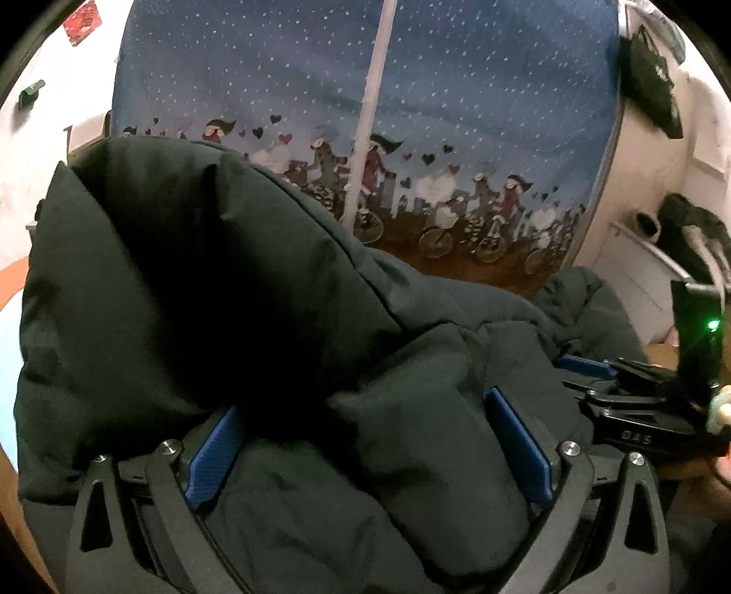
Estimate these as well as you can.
Query: What's the depth of the spot at pixel (337,257) in this frame? Round it.
Result: 3 inches, roughly.
Query: Judging from the image, how far is the spot at pixel (427,239) from the spot at pixel (462,232)? Round it.
Result: Estimated: 4 inches.
Query: Give the pixel coordinates of the jacket.
Result: (434,457)
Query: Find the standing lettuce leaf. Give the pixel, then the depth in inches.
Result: There isn't a standing lettuce leaf in this view.
